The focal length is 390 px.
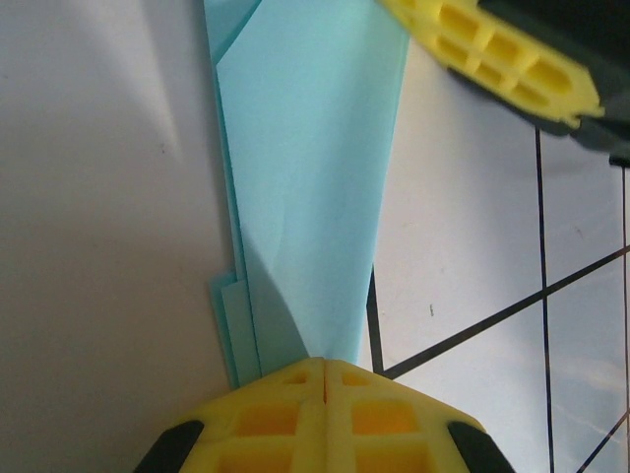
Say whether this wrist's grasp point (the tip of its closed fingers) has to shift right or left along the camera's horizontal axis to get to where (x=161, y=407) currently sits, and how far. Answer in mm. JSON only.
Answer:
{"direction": "left", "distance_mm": 31}

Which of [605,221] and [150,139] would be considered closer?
[150,139]

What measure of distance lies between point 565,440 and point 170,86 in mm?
223

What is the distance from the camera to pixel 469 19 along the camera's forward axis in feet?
0.281

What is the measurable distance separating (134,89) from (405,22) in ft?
0.239

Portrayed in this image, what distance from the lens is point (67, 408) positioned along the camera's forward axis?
0.066 m

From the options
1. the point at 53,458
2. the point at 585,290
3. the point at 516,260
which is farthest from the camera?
the point at 585,290

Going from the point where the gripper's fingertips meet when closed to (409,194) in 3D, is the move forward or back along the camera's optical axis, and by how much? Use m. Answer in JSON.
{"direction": "forward", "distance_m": 0.020}

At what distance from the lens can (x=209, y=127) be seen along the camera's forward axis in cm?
7.8

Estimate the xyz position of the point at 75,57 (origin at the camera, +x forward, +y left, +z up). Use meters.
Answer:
(0.065, 0.040, 0.030)

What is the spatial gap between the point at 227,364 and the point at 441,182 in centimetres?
8.3

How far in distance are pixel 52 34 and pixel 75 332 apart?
0.049 metres

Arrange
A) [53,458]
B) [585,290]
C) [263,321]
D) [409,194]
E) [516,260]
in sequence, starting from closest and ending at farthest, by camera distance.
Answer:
1. [53,458]
2. [263,321]
3. [409,194]
4. [516,260]
5. [585,290]

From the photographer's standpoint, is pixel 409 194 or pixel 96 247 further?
pixel 409 194

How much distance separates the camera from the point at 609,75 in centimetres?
7.1

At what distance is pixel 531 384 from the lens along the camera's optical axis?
162 mm

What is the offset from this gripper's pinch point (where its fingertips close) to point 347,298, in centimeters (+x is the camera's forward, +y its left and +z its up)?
(0.7, -0.8, 1.9)

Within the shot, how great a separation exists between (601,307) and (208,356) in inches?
8.46

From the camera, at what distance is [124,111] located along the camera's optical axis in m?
0.069

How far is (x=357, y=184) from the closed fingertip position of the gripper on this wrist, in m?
0.050

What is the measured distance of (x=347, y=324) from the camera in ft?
0.333

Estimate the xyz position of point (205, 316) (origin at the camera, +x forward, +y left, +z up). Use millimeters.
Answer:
(80, 22, -16)

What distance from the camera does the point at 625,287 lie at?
224 mm

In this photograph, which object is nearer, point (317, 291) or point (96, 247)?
point (96, 247)

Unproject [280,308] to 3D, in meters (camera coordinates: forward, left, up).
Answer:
(0.089, 0.008, -0.016)

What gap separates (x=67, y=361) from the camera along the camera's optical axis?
0.066 meters
